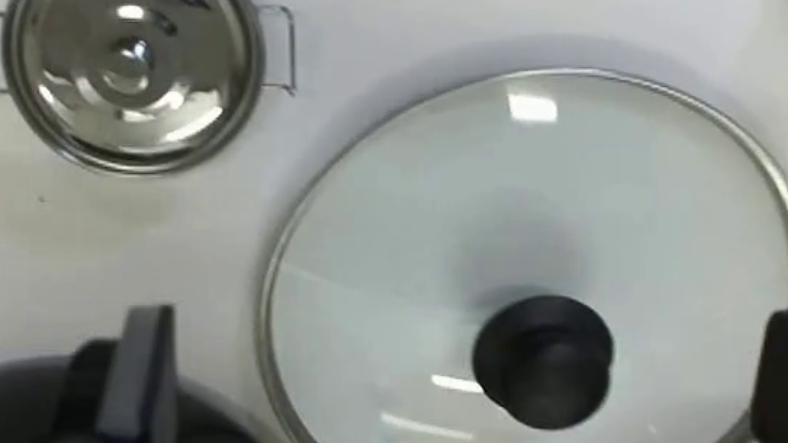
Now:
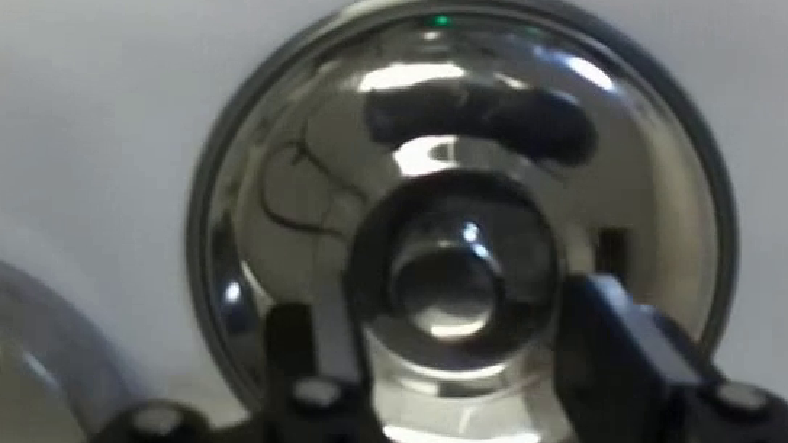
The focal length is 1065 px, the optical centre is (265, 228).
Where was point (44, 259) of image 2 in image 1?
out of view
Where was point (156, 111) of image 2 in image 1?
out of view
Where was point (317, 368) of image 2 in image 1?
on the gripper
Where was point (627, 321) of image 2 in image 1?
on the gripper
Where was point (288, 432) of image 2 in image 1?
on the gripper
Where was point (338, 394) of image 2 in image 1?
on the gripper
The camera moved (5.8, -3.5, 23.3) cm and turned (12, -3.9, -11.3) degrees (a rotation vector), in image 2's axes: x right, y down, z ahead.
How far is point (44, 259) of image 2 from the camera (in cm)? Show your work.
Match in image 1: out of view, so can't triangulate
Estimated depth ≈ 20.2 cm
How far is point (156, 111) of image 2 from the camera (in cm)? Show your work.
Match in image 1: out of view, so can't triangulate
Estimated depth ≈ 19.2 cm
